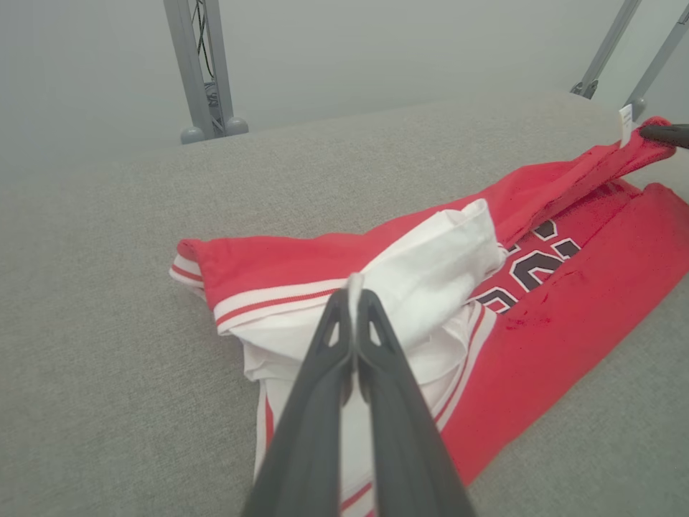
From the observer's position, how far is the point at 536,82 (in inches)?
35.13

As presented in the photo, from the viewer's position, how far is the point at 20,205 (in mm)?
281

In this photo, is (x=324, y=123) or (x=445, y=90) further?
(x=445, y=90)

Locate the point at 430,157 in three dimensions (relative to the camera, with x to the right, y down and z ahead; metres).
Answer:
(0.087, -0.102, 0.357)

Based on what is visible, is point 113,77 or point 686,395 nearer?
point 686,395

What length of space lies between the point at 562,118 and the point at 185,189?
18.68 inches

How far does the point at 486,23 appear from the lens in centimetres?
71.4

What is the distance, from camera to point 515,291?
0.239 meters

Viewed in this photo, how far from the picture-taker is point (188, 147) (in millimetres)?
353

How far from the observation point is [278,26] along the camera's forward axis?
0.567 meters

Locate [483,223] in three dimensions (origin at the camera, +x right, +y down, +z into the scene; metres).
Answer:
(0.063, -0.016, 0.159)

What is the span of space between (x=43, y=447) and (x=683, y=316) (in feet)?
1.357

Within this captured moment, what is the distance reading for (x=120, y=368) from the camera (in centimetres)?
19.1

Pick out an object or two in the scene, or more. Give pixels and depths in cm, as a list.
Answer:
- sleeve (433, 268): 14.6 cm

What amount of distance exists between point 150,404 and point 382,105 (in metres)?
0.717

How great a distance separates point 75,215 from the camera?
0.901ft

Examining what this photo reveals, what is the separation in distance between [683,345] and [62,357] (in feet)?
1.314

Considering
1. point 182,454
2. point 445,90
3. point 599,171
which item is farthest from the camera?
point 445,90
